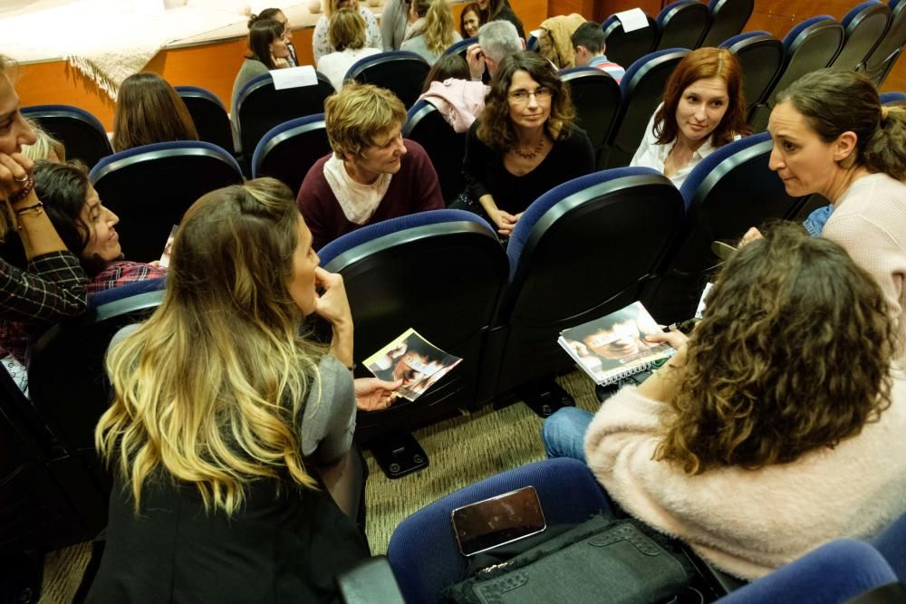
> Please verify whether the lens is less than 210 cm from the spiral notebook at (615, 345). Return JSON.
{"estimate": true}
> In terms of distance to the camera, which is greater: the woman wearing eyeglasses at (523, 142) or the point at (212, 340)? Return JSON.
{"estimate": "woman wearing eyeglasses at (523, 142)"}
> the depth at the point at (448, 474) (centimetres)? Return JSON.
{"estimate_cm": 197.8}
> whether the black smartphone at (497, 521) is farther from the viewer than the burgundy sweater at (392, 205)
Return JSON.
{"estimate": false}
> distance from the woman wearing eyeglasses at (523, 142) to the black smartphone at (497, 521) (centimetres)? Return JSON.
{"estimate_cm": 152.5}
